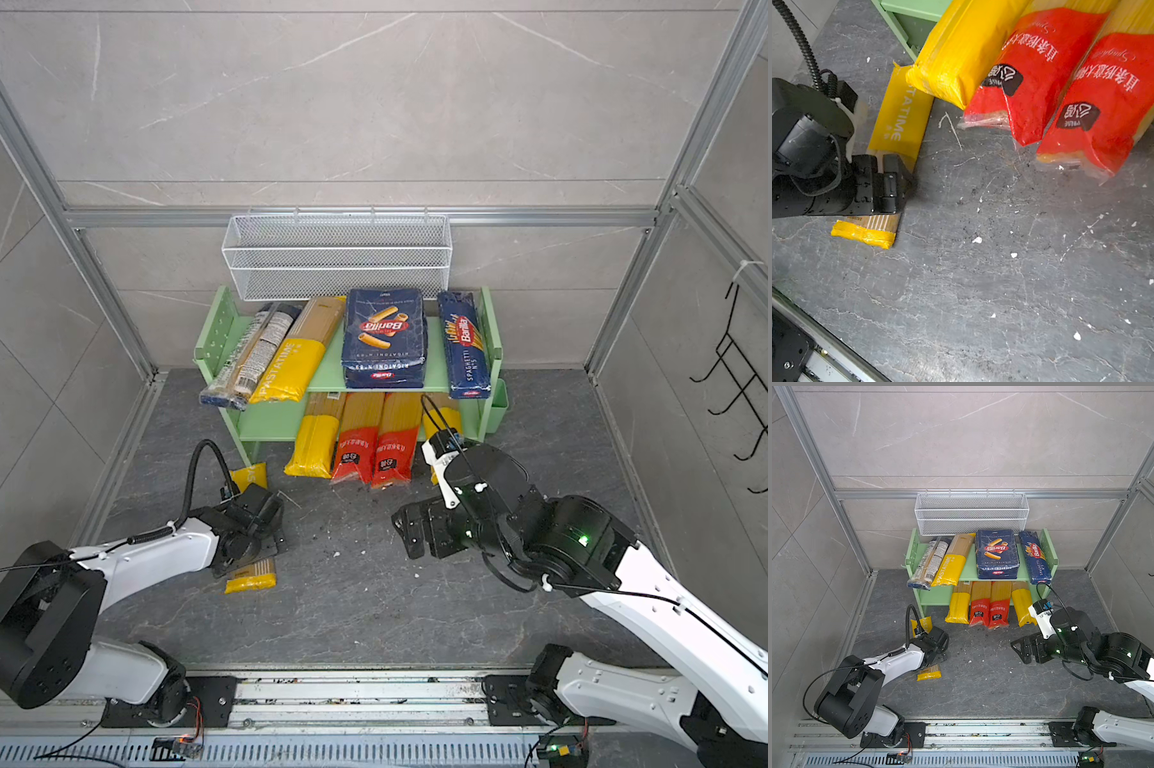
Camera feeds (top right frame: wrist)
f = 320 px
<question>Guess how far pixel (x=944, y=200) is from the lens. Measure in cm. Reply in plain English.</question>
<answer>That's 45.3 cm.</answer>
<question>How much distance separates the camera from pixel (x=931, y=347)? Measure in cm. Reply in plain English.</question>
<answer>39.2 cm from the camera.</answer>
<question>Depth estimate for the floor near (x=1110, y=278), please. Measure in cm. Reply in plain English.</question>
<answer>The floor near (x=1110, y=278) sits about 33.8 cm away.</answer>
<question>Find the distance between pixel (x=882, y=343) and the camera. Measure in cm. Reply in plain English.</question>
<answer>Its depth is about 41.9 cm.</answer>
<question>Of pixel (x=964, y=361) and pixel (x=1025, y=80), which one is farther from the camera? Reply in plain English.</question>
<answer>Pixel (x=964, y=361) is the farther one.</answer>
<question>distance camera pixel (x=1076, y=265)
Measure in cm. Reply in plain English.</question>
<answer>Close to 35.7 cm.</answer>
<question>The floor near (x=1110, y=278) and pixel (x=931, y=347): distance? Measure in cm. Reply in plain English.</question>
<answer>Somewhere around 22.6 cm.</answer>
